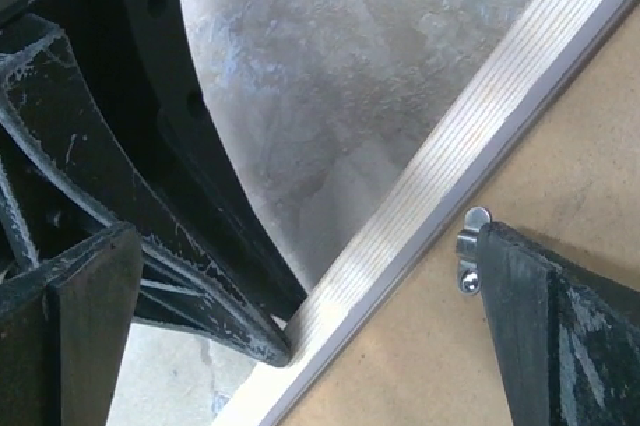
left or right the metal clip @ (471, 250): right
